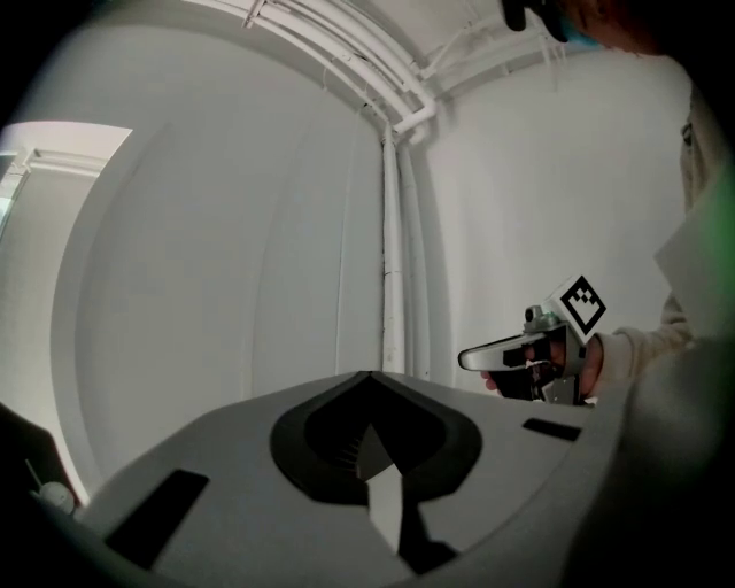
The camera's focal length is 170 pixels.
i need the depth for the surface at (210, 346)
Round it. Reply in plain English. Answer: The z-distance from the camera to the surface at (210, 346) is 33 cm.
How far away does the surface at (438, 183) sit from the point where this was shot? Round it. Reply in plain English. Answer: The surface at (438, 183) sits 107 cm from the camera.
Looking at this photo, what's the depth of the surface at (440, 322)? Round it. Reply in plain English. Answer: The surface at (440, 322) sits 96 cm from the camera.
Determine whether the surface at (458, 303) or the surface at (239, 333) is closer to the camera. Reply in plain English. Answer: Weighing the surface at (458, 303) against the surface at (239, 333) for camera distance, the nearer is the surface at (239, 333).
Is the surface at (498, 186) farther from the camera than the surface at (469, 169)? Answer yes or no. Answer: No.
